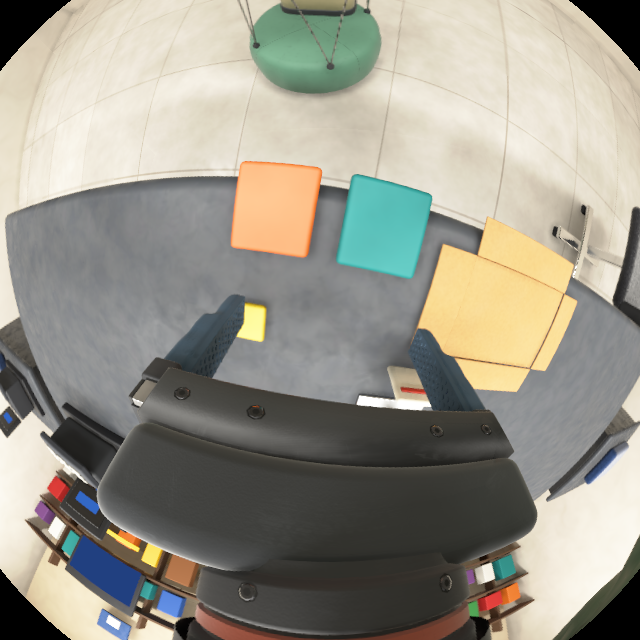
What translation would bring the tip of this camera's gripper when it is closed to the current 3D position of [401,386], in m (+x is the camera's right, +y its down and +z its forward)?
(0.089, 0.075, 0.118)

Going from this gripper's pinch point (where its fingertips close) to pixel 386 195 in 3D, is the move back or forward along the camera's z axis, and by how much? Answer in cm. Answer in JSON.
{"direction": "forward", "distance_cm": 6.7}

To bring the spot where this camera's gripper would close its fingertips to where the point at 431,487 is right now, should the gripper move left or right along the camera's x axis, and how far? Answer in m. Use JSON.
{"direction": "right", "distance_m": 0.018}

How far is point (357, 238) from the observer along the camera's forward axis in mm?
241

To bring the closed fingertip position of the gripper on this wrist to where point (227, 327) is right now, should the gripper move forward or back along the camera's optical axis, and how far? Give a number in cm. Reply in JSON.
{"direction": "back", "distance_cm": 3.4}

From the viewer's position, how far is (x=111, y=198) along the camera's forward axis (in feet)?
0.771

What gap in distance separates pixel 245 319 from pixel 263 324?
2.3 centimetres

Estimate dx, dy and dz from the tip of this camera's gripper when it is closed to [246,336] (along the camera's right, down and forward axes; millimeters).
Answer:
(-101, 18, 149)

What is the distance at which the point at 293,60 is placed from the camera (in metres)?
0.504

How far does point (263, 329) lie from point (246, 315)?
1.08 inches

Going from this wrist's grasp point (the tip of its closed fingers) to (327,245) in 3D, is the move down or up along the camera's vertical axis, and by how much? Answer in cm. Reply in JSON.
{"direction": "up", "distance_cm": 8.5}

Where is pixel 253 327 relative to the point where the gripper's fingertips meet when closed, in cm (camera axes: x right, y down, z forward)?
(-9.0, 0.6, 14.3)

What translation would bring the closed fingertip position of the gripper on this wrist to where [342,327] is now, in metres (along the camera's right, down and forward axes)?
(0.020, 0.006, 0.146)

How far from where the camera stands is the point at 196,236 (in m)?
0.260

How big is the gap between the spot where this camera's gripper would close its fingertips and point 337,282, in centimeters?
13.2

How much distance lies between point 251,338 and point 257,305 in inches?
1.81

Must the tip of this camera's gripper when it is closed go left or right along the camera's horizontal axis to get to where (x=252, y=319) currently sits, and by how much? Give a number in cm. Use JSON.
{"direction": "left", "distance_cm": 9.0}

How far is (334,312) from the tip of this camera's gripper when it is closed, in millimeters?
139

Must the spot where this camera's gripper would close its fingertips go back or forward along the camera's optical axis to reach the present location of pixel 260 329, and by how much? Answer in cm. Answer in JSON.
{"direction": "forward", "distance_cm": 14.3}

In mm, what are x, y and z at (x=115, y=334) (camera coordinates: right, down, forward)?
(-371, 26, 334)
